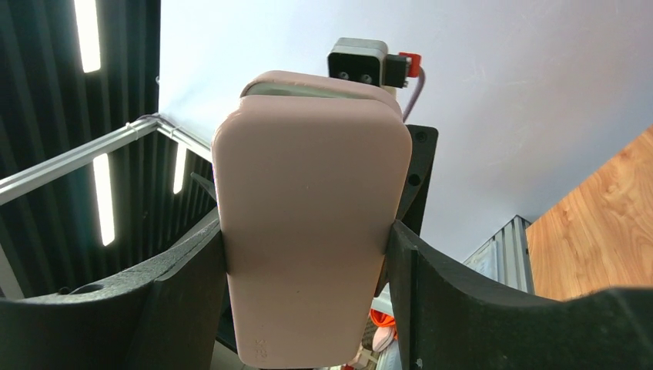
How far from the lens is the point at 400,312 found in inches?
4.49

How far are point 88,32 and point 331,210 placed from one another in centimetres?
210.1

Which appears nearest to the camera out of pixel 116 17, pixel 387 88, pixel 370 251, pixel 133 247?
pixel 370 251

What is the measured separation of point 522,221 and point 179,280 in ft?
2.448

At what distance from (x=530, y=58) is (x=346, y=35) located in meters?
0.319

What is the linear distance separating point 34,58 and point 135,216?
67.06 inches

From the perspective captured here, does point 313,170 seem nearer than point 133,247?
Yes

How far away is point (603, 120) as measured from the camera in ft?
1.772

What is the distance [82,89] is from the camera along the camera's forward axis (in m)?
1.904

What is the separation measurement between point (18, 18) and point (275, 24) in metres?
1.648

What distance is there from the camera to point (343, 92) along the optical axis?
0.122 m

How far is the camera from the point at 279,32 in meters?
0.666

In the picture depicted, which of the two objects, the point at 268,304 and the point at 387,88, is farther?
the point at 387,88

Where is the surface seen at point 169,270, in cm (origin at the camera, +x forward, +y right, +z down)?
(8.7, -4.1, 2.3)

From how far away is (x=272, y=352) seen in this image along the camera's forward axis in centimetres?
15.7

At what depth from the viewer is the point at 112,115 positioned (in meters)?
2.173

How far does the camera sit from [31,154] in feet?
6.081

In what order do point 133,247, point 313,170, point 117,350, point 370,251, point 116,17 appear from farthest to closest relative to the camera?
1. point 133,247
2. point 116,17
3. point 370,251
4. point 313,170
5. point 117,350

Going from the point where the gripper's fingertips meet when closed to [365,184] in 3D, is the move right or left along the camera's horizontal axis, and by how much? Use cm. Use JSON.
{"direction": "right", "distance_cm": 2.1}

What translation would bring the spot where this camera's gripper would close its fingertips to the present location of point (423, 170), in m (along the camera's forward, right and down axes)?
(0.065, 0.070, -0.027)

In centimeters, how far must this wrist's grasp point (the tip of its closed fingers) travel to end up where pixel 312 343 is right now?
5.7

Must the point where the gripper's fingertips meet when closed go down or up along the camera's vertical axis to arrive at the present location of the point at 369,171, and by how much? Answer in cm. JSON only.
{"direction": "up", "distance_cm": 2.3}

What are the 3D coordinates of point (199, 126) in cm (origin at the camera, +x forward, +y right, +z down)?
(88.3, -33.1, -15.2)

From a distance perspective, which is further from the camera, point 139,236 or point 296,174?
point 139,236

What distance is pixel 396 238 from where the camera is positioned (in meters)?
0.121

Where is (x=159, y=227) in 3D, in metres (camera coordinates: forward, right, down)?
(3.452, -1.715, 0.469)
